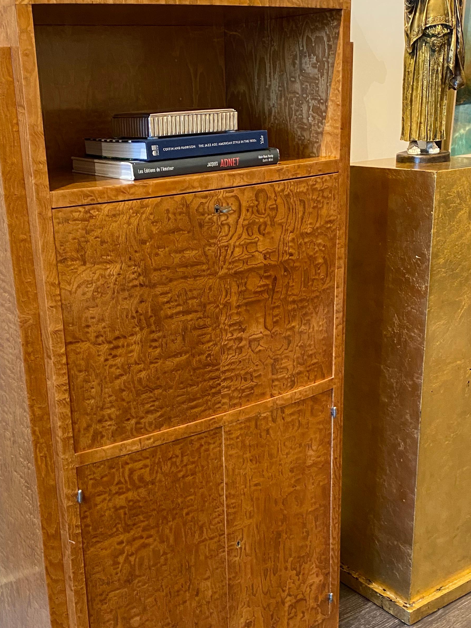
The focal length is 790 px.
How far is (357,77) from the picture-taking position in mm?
2222

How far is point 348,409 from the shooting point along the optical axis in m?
2.12

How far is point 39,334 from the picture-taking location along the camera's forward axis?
4.43 ft

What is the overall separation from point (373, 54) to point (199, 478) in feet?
4.31

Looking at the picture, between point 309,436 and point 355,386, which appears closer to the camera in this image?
point 309,436

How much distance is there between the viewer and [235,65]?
1.90m

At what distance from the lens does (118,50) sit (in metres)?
1.75

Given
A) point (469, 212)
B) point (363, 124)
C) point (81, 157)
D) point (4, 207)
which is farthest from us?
point (363, 124)

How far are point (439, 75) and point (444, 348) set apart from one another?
2.08ft

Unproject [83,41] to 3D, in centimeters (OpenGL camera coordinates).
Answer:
(-32, 57, -169)

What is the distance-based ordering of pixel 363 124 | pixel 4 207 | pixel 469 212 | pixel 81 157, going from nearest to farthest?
pixel 4 207 → pixel 81 157 → pixel 469 212 → pixel 363 124

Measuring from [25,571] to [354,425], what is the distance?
95 cm

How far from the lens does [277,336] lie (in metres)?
1.65

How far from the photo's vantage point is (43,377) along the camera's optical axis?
4.51 ft

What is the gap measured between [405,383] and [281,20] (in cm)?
86

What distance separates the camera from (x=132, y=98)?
70.5 inches

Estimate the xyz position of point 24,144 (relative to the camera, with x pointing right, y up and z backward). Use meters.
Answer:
(-0.34, 0.27, -1.26)

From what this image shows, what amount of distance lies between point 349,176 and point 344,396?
63 cm

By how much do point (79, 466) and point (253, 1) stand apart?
2.91 feet

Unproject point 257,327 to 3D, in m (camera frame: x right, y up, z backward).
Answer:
(0.04, -0.03, -1.61)

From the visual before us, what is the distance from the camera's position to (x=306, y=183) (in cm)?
161

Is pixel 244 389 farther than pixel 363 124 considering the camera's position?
No
